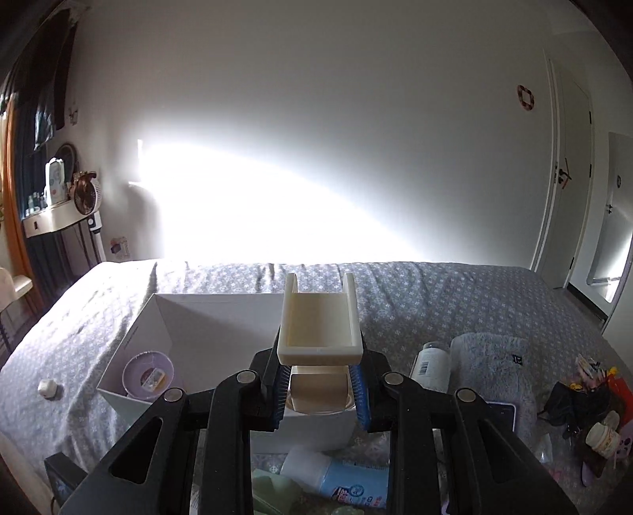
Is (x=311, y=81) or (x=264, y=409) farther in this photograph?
(x=311, y=81)

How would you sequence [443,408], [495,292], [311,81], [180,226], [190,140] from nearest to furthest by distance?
[443,408] → [495,292] → [311,81] → [190,140] → [180,226]

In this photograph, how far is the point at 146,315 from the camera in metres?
0.318

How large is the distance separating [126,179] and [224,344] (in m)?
1.330

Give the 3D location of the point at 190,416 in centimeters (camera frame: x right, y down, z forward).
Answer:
(-4.2, 5.0, 6.3)

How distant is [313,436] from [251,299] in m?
0.238

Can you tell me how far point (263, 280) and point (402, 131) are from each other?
988 millimetres

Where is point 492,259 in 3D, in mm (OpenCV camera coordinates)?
(1146, -58, 1299)

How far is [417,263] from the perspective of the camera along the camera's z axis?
738 mm

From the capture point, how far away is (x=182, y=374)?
1.124 feet

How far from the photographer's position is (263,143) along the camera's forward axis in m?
1.045

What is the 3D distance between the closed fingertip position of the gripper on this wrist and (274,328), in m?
0.311

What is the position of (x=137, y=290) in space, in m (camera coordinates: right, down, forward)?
(-0.485, 0.059, 0.533)

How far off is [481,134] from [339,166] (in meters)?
0.862

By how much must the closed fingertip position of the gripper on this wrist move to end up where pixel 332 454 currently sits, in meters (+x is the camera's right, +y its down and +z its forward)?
(0.018, 0.201, 0.118)

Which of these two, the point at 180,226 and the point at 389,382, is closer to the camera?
the point at 389,382

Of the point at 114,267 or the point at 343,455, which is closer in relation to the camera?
the point at 343,455

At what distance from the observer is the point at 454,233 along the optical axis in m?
1.241

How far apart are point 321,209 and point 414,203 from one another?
490 mm

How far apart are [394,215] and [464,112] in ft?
2.411

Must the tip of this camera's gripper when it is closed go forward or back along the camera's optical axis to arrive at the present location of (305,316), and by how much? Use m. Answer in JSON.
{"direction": "back", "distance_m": 0.030}

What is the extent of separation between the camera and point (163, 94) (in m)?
0.871

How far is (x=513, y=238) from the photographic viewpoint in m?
1.242

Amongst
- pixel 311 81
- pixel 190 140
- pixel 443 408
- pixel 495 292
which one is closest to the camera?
pixel 443 408

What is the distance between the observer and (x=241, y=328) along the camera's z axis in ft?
1.351

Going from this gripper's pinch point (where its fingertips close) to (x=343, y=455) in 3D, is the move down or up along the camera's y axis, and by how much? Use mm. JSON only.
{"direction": "down", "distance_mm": 201}

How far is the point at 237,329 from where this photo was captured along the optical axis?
411 millimetres
